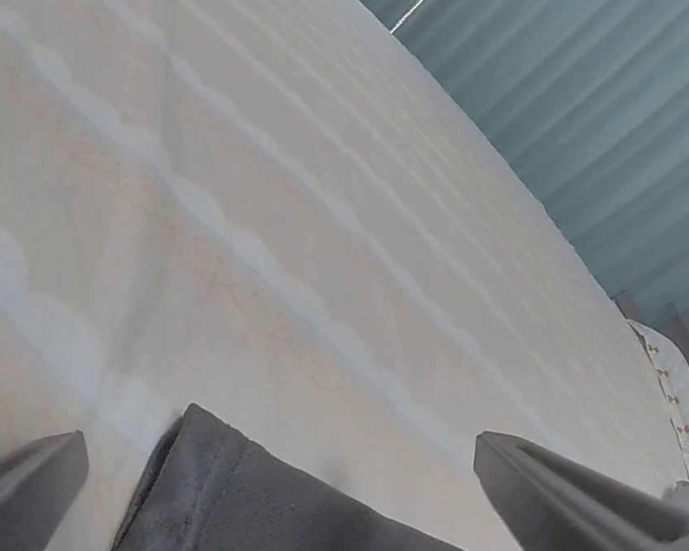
Prompt: Work out how far the point at (659, 264) is from the camera's viewpoint. Give it in centimeters. A rough figure will do. Number only.
Response: 143

Prompt: Tell me if the point at (76, 536) is nearer to the camera than 3 cm.
Response: no

Prompt: Can you see whether the point at (615, 3) or the point at (206, 341) is farther from the camera?
Response: point at (615, 3)

Prompt: distance the point at (392, 304) and the point at (615, 3)
Give it in centimeters. A rough figure will do. Number only.
Response: 142

Prompt: What distance is the point at (392, 304) from the camera at, in centimeters? A rough figure will do. Number only.
Response: 22

Prompt: Which is further into the scene, the point at (385, 423) or the point at (218, 105)?
Response: point at (218, 105)

